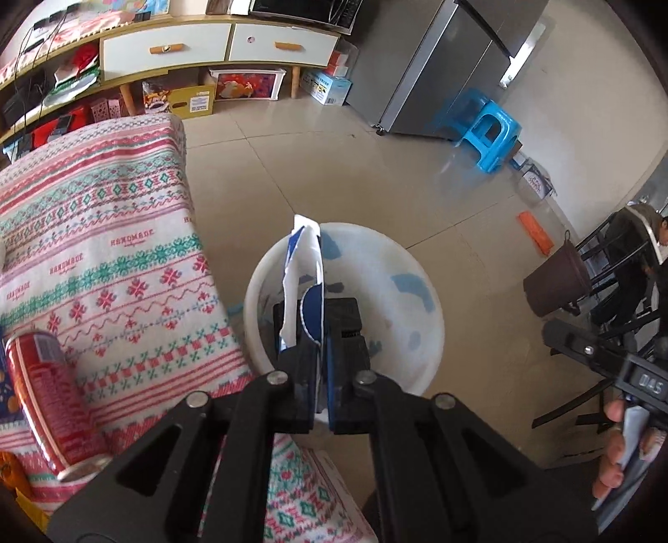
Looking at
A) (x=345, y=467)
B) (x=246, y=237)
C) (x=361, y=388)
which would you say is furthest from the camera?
(x=246, y=237)

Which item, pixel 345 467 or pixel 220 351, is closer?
pixel 220 351

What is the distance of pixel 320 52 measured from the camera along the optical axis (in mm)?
840

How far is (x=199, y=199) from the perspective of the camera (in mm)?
590

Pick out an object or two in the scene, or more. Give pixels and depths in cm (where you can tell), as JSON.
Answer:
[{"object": "red can", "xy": [46, 401]}, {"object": "flat blue-and-white cardboard carton", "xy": [307, 278]}, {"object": "round white plastic bin", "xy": [422, 334], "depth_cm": 24.2}, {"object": "woven tablecloth", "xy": [105, 234], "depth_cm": 15.6}]

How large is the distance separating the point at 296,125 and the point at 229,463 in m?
1.058

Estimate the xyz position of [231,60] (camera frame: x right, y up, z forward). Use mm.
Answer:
(-348, 764, 699)

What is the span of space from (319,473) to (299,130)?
1017 millimetres

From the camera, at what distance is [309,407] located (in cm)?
6.6

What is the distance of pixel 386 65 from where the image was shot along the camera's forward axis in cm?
86.8

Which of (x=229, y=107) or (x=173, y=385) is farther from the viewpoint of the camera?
(x=229, y=107)

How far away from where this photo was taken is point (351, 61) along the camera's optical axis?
97.9 centimetres

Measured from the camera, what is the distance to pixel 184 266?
17.5 cm

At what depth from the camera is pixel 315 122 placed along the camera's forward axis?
974 mm

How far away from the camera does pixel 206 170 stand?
64.8 cm

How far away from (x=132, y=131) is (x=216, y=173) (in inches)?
17.27

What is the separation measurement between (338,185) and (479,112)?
136.4 cm

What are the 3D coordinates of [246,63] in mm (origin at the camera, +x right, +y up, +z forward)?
(-302, 782, 751)
